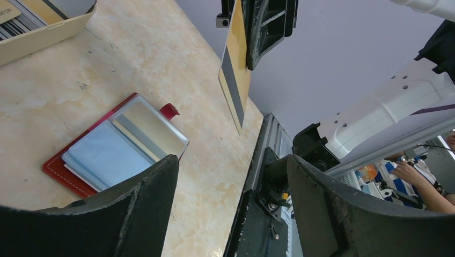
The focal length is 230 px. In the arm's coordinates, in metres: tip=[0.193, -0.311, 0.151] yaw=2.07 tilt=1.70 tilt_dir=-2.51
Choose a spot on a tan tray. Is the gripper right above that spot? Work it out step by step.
Tan tray: at (24, 44)
Going straight down, the gripper lands at: (118, 231)
Gap right in the image ≈ -0.154 m
Gap up in the image ≈ 0.098 m
Image right, in the arm's axes = (cos(yaw), sin(yaw)) = (cos(2.07), sin(2.07)) = (-0.479, 0.878)
Image up, in the arm's axes = (-sin(yaw), cos(yaw)) = (-0.878, -0.479)
Move = gap right × image right + gap up × image up = -0.154 × (-0.479, 0.878) + 0.098 × (-0.878, -0.479) = (-0.012, -0.182) m
Goal = tip + move = (0.193, -0.311) + (-0.012, -0.182) = (0.181, -0.493) m
Length of the move = √((-0.012)² + (-0.182)²) = 0.182 m
Lined up (within 0.02 m)? 0.182 ≥ 0.02, so no
